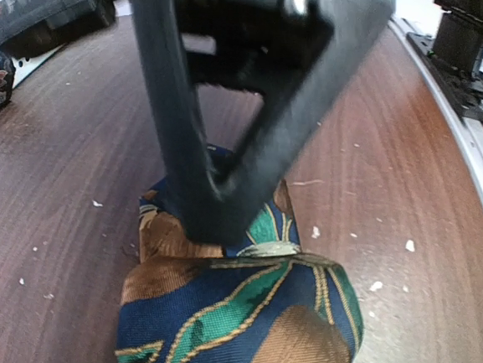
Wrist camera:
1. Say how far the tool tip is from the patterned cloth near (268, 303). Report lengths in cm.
4.1
